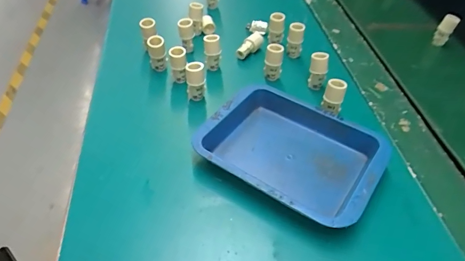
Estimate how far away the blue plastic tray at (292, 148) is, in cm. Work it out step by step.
Edges: (213, 113), (371, 195)
True size: about 16.6 cm
Size in pixels = sqrt((371 - 213)^2 + (195 - 113)^2) = 178 px
Focal length: about 360 px
Depth = focal length * true size / size in pixels = 360 * 16.6 / 178 = 33.6 cm
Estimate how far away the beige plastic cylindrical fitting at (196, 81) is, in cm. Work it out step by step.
Edges: (194, 61), (197, 101)
True size: about 4.3 cm
Size in pixels = sqrt((197 - 194)^2 + (101 - 61)^2) = 40 px
Depth = focal length * true size / size in pixels = 360 * 4.3 / 40 = 38.7 cm
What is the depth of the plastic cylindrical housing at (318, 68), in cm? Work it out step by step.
Edges: (321, 51), (315, 90)
True size: about 4.5 cm
Size in pixels = sqrt((321 - 315)^2 + (90 - 51)^2) = 39 px
Depth = focal length * true size / size in pixels = 360 * 4.5 / 39 = 41.5 cm
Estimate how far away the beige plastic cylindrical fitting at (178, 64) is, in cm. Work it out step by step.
Edges: (177, 45), (178, 83)
True size: about 4.3 cm
Size in pixels = sqrt((178 - 177)^2 + (83 - 45)^2) = 38 px
Depth = focal length * true size / size in pixels = 360 * 4.3 / 38 = 40.7 cm
